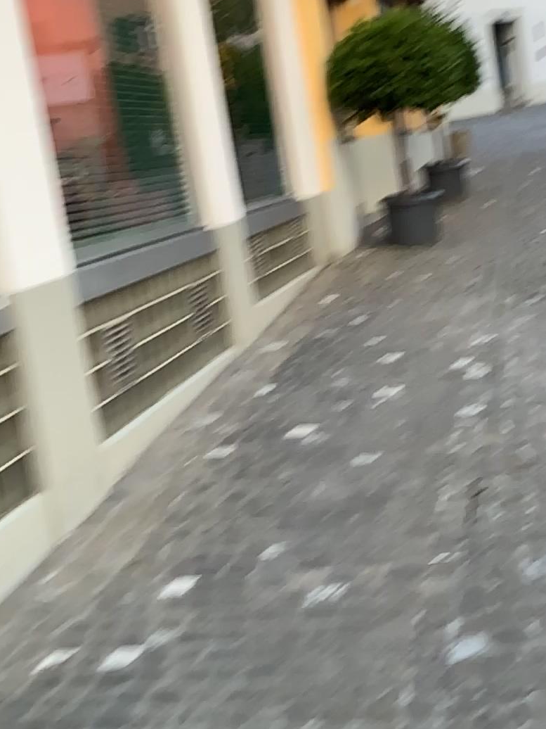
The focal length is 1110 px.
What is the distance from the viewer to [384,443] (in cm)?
466

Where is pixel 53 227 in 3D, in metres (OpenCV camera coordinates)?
(-0.85, -0.53, 4.34)

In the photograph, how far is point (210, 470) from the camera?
4683 mm

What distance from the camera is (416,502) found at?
4.00 metres

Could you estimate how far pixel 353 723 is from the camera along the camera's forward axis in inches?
107

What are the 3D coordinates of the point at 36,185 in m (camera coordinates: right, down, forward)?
(-0.89, -0.68, 4.23)

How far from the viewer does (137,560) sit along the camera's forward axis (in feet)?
12.8

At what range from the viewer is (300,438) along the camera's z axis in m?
4.88

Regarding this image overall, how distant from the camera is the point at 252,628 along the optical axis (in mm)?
3272

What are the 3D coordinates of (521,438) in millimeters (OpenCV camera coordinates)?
(993, 295, 4440)

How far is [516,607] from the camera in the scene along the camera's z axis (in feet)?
10.2

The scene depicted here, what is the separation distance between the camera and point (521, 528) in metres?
3.63
